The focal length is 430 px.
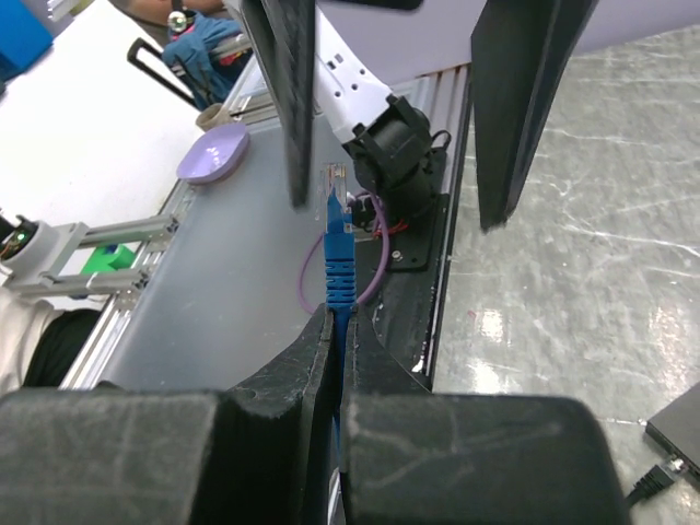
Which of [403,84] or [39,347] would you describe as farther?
[39,347]

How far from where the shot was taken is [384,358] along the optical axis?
95 millimetres

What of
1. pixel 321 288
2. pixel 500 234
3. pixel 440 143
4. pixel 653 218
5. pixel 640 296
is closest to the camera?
pixel 640 296

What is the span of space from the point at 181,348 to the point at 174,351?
12mm

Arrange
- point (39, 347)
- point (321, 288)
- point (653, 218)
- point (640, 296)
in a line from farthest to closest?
point (39, 347) > point (321, 288) > point (653, 218) > point (640, 296)

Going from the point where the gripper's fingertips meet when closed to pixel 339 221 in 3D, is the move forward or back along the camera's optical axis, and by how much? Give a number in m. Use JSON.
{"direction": "back", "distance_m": 0.020}

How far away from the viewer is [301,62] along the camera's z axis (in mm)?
98

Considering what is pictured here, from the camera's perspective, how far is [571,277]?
416mm

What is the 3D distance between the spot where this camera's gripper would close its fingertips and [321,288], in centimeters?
39.7

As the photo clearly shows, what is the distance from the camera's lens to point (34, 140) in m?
1.54

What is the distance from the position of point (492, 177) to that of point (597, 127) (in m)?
0.48

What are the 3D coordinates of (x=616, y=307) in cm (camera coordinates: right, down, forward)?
(23.1, 4.2, 38.2)

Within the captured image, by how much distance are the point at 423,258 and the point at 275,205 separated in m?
0.30

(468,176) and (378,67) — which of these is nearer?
(468,176)

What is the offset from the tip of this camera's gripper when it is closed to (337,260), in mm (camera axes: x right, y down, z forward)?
(-1, -18, -20)

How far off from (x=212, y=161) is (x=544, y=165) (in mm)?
600

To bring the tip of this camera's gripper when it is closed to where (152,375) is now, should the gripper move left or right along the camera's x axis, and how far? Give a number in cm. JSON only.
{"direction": "left", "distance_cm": 27.6}

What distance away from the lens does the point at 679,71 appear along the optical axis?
50.5cm

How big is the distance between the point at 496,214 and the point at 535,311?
0.33 m

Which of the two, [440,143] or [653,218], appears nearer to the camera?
[653,218]

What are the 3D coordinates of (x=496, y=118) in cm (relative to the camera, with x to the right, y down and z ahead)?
(3.9, -4.0, 12.1)

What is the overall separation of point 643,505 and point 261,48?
0.37 metres

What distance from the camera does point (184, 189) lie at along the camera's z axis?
2.764 feet

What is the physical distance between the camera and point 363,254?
0.54 metres

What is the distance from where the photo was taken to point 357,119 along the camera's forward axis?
0.43 metres

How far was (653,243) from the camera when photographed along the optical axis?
401 mm

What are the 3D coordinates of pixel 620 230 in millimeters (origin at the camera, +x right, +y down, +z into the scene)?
(259, -30, 422)
